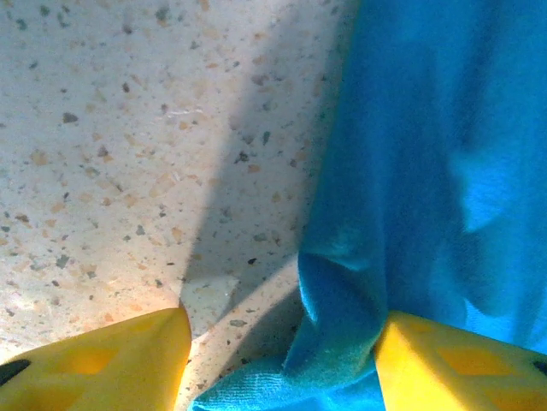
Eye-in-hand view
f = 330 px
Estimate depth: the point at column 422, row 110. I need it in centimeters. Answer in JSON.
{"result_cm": 7.7}
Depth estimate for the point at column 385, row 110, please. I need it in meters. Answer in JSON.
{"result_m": 0.074}
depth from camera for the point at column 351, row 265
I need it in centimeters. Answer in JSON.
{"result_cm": 8.5}
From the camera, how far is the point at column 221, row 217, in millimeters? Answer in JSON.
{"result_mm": 80}
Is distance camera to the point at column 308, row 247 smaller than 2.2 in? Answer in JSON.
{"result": false}
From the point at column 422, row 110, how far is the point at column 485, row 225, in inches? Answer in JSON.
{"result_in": 1.4}
